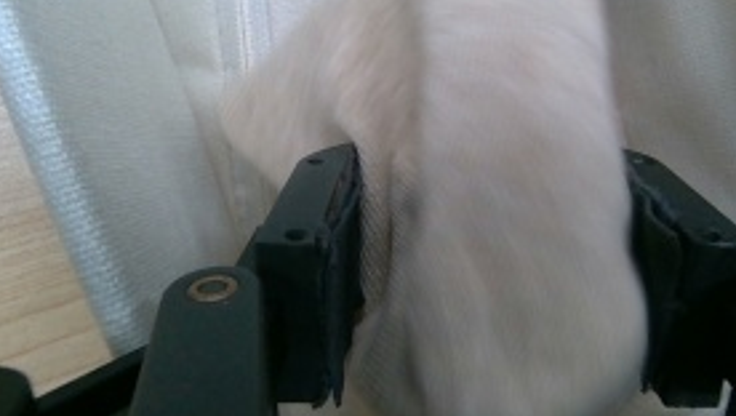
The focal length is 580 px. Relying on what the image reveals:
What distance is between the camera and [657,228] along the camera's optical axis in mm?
78

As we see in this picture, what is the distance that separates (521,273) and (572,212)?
0.01m

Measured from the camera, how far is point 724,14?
9.5cm

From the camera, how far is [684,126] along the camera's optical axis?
9.8 cm

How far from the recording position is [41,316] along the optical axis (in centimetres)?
16.0

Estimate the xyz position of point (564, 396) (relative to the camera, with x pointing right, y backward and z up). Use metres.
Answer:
(0.029, -0.084, -0.028)

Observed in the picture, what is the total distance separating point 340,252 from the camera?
0.277 feet

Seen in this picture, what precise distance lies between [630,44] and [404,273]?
0.06 metres

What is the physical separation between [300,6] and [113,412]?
11.8 cm

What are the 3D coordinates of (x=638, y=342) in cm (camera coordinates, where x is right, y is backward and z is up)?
(3.9, -8.1, -1.9)

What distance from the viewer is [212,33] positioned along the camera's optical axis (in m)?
0.15

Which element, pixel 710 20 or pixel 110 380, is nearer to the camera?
pixel 110 380

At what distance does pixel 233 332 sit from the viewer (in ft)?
0.21

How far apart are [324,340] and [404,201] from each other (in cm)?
2.8

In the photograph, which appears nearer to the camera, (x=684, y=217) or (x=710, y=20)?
(x=684, y=217)

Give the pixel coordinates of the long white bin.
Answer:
(62, 172)

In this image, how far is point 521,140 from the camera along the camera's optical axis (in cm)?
9.2

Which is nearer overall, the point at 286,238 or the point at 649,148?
the point at 286,238
